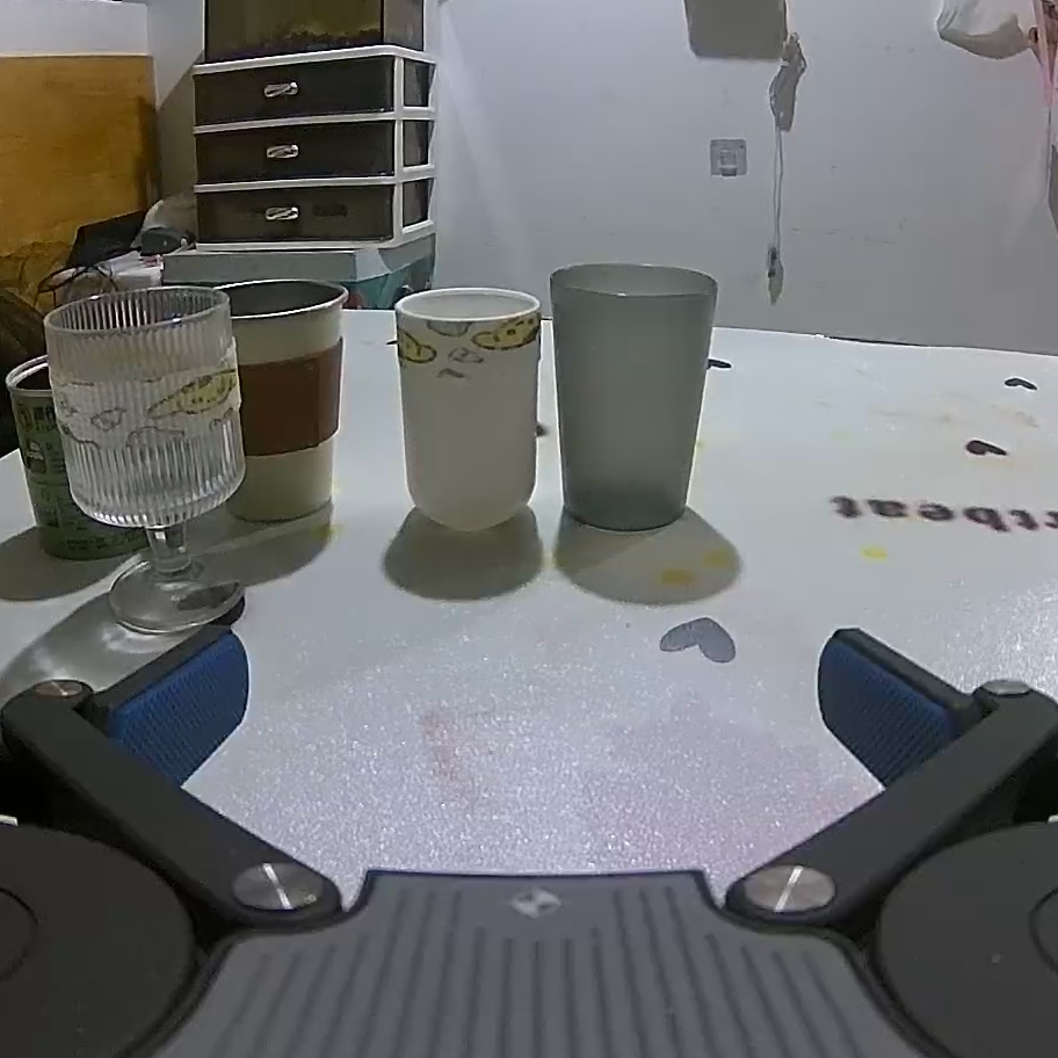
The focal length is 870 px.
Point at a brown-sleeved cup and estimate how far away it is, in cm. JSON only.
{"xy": [287, 323], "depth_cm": 36.3}
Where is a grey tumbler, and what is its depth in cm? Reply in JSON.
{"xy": [635, 327], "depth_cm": 35.6}
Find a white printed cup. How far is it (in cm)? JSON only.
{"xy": [466, 343], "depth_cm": 35.0}
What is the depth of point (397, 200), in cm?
117.8
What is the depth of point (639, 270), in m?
0.405
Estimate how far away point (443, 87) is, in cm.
129.4
